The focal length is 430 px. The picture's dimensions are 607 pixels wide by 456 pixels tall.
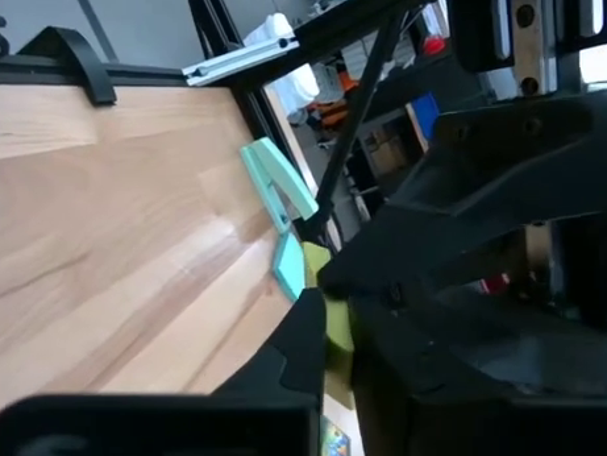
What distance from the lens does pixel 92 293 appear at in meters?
0.253

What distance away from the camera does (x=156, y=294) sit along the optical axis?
11.92 inches

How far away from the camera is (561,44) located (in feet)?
0.422

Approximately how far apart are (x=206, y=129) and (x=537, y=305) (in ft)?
1.281

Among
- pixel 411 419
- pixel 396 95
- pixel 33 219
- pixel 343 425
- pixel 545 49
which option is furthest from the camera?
pixel 396 95

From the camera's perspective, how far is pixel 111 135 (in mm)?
319

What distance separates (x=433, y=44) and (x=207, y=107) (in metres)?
2.548

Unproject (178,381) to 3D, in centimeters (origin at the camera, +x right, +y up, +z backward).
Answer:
(-8.7, -10.7, -29.2)

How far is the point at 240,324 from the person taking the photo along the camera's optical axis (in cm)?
38.7

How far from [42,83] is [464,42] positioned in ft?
0.856

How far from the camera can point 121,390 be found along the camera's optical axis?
0.247 meters

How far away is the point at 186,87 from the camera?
456 millimetres

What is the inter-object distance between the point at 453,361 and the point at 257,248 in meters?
0.412

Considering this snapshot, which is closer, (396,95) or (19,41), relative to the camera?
(19,41)

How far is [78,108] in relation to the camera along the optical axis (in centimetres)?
29.7

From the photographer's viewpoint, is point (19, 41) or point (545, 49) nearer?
point (545, 49)

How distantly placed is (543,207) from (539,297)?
0.044m

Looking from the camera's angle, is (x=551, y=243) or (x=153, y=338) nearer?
(x=551, y=243)

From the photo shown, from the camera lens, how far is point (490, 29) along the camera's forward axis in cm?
14.1

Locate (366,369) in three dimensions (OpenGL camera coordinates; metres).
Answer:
(0.012, -0.026, -0.079)

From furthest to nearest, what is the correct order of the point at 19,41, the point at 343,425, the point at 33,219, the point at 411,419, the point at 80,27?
the point at 343,425 > the point at 80,27 > the point at 19,41 > the point at 33,219 > the point at 411,419

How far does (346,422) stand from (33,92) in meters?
0.474

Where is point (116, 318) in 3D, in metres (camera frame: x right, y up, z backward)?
(-0.117, -0.057, -0.263)
